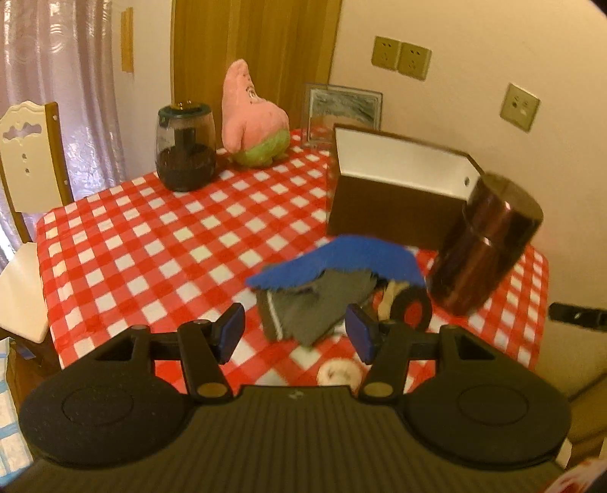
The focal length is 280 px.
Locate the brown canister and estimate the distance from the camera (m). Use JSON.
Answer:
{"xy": [485, 242], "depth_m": 0.298}

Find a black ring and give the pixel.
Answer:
(411, 309)

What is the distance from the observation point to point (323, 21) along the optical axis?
622 mm

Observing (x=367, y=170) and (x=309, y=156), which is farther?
(x=309, y=156)

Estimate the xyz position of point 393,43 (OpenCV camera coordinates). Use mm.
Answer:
(255, -529, 591)

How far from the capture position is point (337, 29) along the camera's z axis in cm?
67.8

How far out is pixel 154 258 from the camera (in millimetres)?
394

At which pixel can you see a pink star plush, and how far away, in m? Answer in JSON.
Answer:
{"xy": [252, 117], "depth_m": 0.537}

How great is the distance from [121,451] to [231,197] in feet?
1.699

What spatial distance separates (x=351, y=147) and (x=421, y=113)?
244mm

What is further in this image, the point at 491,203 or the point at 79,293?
the point at 79,293

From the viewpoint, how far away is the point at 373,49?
0.640 meters

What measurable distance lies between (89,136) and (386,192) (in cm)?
132.4

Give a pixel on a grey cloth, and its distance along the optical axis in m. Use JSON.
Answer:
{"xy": [315, 306], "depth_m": 0.303}

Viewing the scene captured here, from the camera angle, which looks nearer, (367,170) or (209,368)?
(209,368)

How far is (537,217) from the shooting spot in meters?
0.254

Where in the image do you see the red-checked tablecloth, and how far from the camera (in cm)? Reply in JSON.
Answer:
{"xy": [151, 242], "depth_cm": 41.7}

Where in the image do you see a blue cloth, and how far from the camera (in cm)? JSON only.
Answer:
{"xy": [341, 262], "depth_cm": 35.9}

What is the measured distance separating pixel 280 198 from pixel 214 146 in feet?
0.560

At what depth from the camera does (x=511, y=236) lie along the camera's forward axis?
0.888 ft

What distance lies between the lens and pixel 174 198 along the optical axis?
1.677ft

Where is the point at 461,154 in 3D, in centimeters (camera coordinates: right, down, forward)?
(39.3, -21.0, 58.1)

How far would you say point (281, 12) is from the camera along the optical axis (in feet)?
1.732
